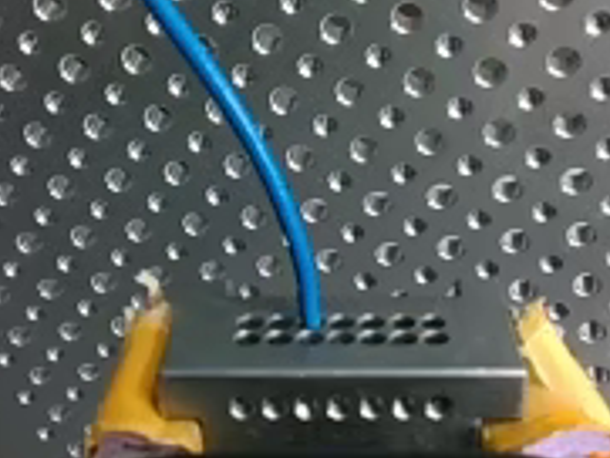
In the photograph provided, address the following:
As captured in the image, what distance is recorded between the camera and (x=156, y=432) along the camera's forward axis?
0.12 metres

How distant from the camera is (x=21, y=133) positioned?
0.32 meters

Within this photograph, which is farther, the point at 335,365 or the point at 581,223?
the point at 581,223

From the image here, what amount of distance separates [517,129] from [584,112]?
0.064ft

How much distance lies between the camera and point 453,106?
295mm

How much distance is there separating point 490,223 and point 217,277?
0.09m

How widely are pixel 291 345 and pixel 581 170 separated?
19.2 centimetres

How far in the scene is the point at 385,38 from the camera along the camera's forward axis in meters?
0.28

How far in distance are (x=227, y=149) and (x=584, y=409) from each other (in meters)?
0.20

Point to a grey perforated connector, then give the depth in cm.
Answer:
(342, 368), 12.3 cm

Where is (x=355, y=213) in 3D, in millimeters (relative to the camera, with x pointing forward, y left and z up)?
(319, -16, 5)

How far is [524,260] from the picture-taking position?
32.1 cm

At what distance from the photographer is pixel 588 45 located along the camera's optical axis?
0.28m

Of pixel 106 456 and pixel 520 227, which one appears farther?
pixel 520 227

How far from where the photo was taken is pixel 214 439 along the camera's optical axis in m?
0.13

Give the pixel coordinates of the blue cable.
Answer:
(183, 25)

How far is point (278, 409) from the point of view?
124 millimetres

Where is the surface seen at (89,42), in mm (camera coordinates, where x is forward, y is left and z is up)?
(296, 63, 55)

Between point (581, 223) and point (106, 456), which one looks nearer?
point (106, 456)
